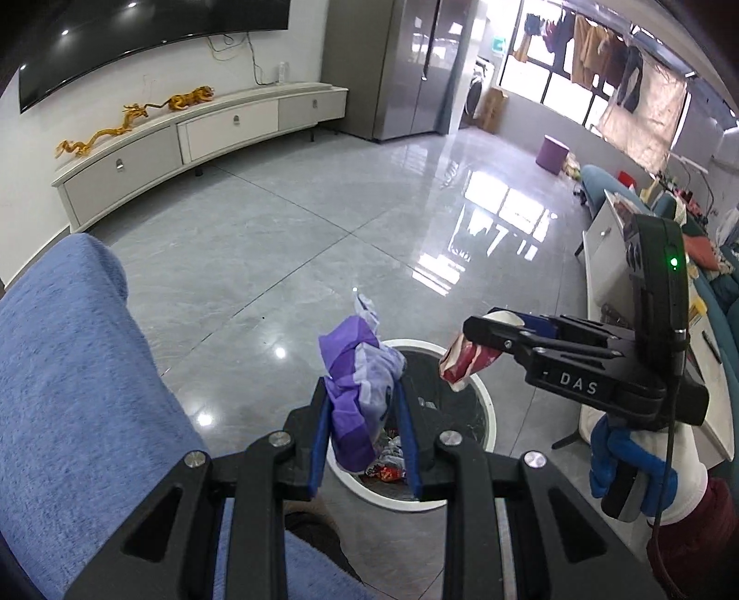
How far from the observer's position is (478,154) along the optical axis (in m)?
2.043

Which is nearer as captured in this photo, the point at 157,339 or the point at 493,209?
the point at 157,339

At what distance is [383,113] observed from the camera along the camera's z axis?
60.14 inches

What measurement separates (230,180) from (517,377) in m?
1.492

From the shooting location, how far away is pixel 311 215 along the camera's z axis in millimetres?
1060

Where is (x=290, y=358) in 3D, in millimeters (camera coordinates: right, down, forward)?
(-185, 114, 673)

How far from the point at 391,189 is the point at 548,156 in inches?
91.80

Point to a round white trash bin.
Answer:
(481,439)

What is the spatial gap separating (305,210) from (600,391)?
3.747ft

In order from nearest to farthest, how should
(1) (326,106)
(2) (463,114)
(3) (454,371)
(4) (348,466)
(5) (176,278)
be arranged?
(4) (348,466) < (3) (454,371) < (5) (176,278) < (1) (326,106) < (2) (463,114)

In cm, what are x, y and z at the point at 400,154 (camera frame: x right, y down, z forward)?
(23.0, -103.1, 165.7)

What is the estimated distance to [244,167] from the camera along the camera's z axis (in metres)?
1.310

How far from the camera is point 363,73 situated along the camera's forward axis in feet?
4.480

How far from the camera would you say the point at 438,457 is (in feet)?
0.238

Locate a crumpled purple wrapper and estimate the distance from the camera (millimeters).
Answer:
(356, 393), 101 millimeters

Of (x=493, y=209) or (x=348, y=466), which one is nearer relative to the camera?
(x=348, y=466)

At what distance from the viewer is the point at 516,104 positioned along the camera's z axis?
2.498m

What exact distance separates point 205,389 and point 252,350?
15.9cm

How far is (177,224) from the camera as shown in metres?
0.953
